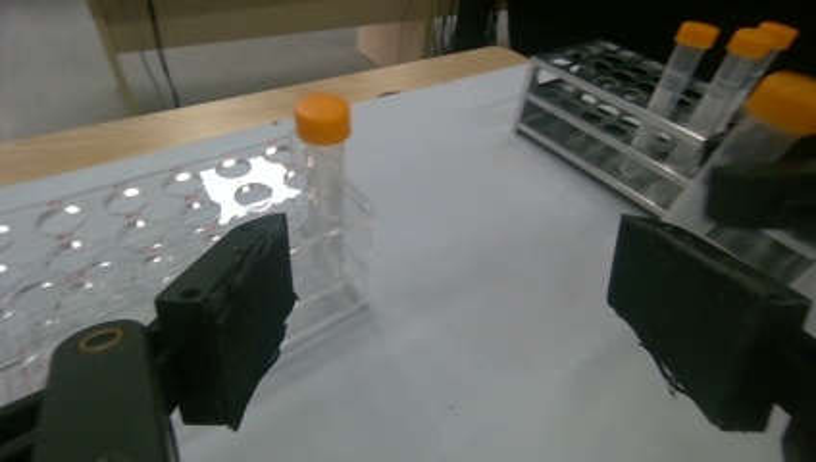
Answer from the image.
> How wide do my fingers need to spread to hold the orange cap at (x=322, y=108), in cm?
About 2 centimetres
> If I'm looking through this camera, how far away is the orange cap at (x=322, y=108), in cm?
About 15 centimetres
